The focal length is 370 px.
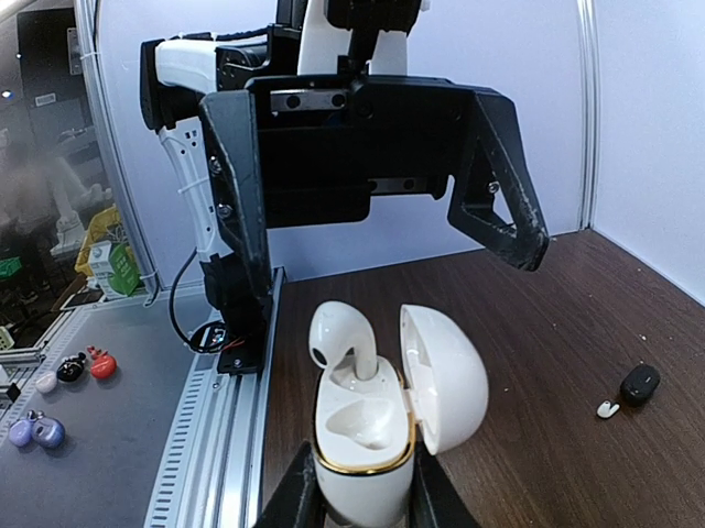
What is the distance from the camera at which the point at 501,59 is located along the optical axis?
626 mm

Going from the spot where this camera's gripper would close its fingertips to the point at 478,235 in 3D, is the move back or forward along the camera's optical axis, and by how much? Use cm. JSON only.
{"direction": "forward", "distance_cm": 6.4}

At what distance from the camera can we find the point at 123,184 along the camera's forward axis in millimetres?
637

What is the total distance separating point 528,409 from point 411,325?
360 mm

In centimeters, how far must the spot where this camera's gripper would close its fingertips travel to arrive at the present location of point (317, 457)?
2.8

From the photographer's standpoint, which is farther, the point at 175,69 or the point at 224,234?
the point at 175,69

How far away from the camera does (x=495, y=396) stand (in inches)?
15.64

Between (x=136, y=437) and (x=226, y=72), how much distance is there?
43.9 cm

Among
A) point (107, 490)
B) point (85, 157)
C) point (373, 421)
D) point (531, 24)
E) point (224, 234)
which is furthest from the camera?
point (85, 157)

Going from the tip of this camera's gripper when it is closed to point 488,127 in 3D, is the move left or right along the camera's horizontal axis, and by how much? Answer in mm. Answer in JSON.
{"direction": "right", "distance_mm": 50}

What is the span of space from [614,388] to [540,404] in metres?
0.102

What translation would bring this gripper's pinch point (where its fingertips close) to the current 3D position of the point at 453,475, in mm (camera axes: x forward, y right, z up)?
(224, 91, -155)

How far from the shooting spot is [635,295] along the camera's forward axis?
508 millimetres

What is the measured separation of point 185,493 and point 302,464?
1.169ft

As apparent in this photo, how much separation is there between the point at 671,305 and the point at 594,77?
504 millimetres

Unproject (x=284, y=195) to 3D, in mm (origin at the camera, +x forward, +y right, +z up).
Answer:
(162, -32, 29)

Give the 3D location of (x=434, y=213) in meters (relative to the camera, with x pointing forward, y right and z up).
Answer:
(0.727, 0.152, 0.095)

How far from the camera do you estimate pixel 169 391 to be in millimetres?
466

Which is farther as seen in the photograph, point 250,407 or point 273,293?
point 273,293

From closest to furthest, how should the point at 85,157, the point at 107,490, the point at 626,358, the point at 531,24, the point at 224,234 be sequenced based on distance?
the point at 224,234 → the point at 107,490 → the point at 626,358 → the point at 531,24 → the point at 85,157

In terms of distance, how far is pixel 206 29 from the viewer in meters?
0.540

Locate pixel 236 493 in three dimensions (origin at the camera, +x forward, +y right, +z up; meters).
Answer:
(0.319, -0.125, -0.238)

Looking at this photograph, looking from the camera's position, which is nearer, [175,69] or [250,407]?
[175,69]

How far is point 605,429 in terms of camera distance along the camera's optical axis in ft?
1.040

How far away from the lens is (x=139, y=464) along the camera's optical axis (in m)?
0.349

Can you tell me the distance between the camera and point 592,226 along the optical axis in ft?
2.584

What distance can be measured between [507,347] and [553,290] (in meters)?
0.169
